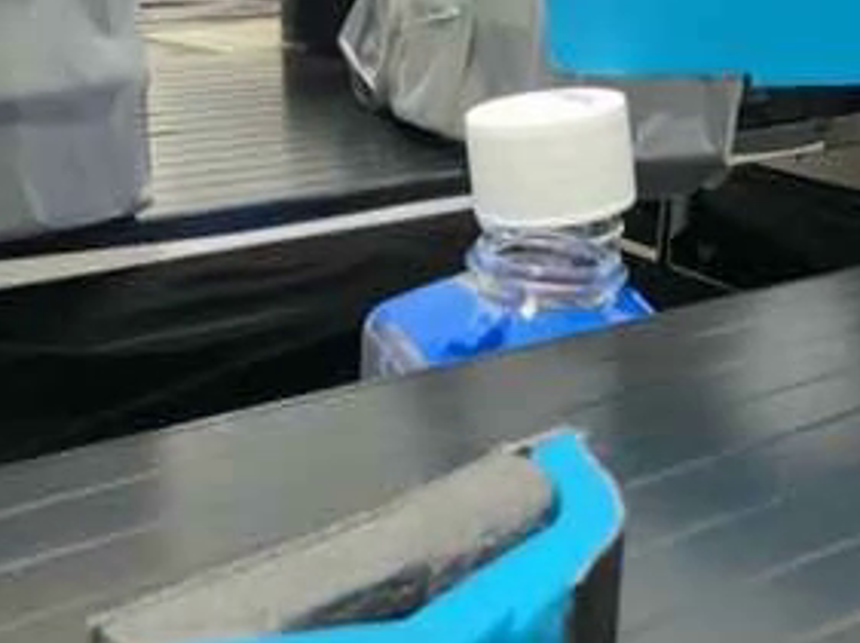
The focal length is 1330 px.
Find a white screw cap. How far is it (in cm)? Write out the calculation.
Location: (546, 151)
Edge pixels: (469, 169), (630, 149)
Apparent size = sqrt((630 - 469)^2 + (169 - 149)^2) = 162 px
Physical size ≈ 3.8 cm
Distance = focal length * physical size / apparent size = 1330 * 3.8 / 162 = 31.2 cm
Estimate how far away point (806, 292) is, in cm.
32.7
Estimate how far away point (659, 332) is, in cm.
29.6
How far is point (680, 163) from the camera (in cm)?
44.3
